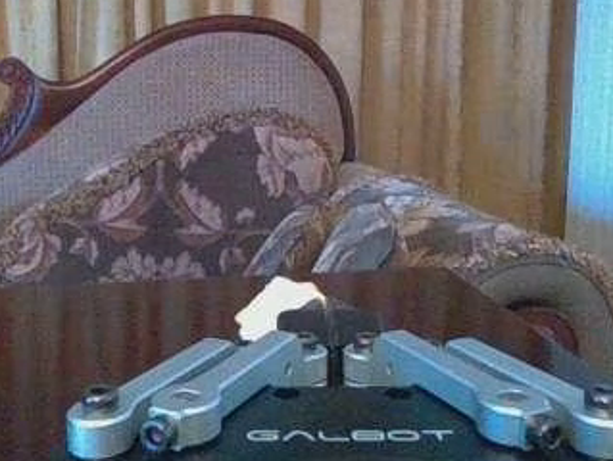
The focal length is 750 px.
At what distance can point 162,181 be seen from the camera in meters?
1.509

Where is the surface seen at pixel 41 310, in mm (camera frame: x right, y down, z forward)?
(-199, 59, 567)

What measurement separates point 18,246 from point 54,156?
29.0 cm

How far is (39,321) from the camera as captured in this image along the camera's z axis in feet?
1.783

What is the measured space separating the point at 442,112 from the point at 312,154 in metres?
1.017

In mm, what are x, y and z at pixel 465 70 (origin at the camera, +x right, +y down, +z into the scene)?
(525, -532, 2453)

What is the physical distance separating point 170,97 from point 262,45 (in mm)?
257

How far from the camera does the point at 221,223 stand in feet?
4.986

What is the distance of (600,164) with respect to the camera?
203.8 cm

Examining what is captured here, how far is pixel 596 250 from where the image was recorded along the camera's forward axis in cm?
206.0

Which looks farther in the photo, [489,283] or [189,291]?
[489,283]

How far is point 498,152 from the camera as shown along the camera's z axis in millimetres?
2564

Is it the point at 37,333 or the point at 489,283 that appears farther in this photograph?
the point at 489,283

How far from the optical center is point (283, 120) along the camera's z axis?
157.5 centimetres

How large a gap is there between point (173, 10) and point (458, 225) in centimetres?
136.0

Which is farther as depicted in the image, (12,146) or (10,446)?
(12,146)

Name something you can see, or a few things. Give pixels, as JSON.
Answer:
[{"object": "scrap", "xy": [277, 302]}]

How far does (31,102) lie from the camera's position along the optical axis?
168.4 centimetres
